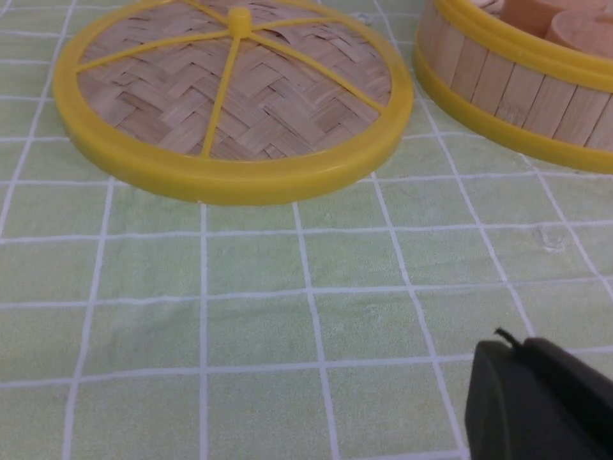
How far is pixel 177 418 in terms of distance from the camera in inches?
8.51

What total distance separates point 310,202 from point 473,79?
0.135 m

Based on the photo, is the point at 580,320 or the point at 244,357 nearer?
the point at 244,357

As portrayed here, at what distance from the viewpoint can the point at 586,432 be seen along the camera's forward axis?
8.7 centimetres

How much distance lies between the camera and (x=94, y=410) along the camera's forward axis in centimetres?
21.5

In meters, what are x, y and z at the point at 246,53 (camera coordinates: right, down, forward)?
(-0.035, -0.104, 0.340)

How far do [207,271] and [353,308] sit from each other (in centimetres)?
7.0

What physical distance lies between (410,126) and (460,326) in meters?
0.153

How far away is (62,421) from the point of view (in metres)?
0.210

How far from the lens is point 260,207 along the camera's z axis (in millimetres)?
302

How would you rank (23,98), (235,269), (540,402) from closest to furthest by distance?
1. (540,402)
2. (235,269)
3. (23,98)

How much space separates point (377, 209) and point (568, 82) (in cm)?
12.6

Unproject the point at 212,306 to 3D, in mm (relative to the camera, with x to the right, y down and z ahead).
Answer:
(-42, 34, 254)

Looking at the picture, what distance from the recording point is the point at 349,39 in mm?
388

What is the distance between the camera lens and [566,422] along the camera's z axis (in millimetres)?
89

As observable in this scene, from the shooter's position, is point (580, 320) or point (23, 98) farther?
point (23, 98)

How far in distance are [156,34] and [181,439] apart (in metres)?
0.247

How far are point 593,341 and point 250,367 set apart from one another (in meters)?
0.155

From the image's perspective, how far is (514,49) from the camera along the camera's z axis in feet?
1.077

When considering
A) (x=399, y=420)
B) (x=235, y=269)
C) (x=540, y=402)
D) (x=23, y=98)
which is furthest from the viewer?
(x=23, y=98)

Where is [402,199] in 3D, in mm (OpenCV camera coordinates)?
(53, -17, 319)

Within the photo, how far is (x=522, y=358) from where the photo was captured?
10.6 centimetres
